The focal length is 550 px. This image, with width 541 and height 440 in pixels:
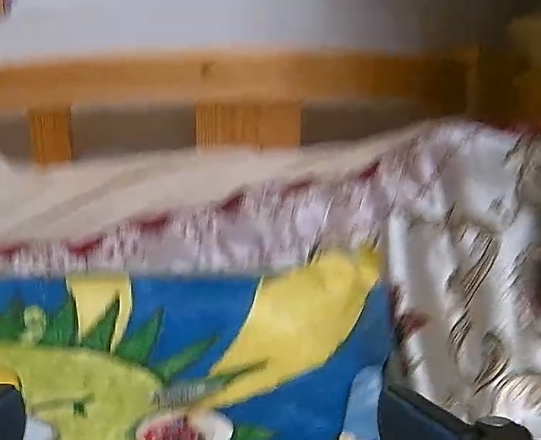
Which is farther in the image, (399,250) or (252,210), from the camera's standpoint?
(252,210)

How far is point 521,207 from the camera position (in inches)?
15.32

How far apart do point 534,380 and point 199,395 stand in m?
0.20

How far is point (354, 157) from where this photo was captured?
558mm

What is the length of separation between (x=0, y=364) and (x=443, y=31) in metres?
0.63

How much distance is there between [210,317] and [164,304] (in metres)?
0.04

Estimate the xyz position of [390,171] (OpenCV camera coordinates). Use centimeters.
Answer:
(11.5, -4.7, 51.5)

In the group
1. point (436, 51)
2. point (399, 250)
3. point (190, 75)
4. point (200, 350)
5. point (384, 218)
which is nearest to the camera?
point (200, 350)

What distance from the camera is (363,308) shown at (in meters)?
0.35

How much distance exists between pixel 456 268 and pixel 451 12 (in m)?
0.42

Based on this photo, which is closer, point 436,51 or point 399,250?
point 399,250

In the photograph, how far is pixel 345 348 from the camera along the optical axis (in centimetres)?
33.7

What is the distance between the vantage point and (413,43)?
2.181ft

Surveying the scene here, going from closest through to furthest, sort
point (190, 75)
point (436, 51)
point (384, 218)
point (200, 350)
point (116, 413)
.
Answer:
point (116, 413) → point (200, 350) → point (384, 218) → point (190, 75) → point (436, 51)

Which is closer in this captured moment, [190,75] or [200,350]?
[200,350]

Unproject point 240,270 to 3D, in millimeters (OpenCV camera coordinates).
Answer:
(-22, 38, 412)

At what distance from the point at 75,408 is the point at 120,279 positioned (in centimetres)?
12.7

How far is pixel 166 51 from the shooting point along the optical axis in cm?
57.7

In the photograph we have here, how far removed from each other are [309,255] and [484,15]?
1.471 feet

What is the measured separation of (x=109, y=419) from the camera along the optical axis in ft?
0.97

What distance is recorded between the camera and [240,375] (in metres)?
0.34

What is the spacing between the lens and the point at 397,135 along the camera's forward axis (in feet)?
1.85

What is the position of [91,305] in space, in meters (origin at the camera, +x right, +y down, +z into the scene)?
(-0.136, 0.065, 0.399)
